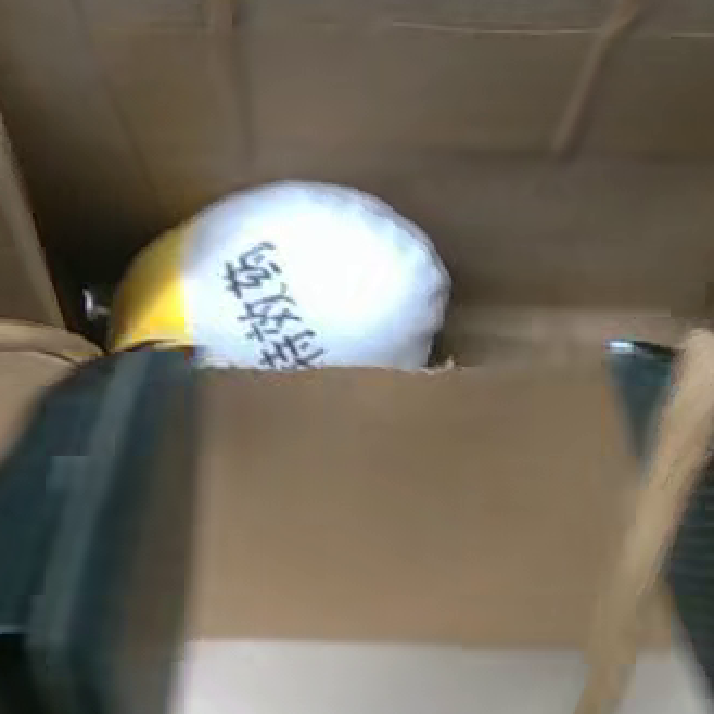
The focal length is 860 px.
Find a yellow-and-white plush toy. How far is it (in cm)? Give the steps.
Position in the image: (283, 294)
Edges: (132, 266), (450, 285)
Apparent size = sqrt((450 - 132)^2 + (285 - 266)^2) = 319 px
Real size: about 8.4 cm
Depth = focal length * real size / apparent size = 860 * 8.4 / 319 = 22.6 cm
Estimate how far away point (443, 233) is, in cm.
23.8
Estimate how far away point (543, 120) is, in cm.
20.8
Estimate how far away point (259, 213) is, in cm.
21.8
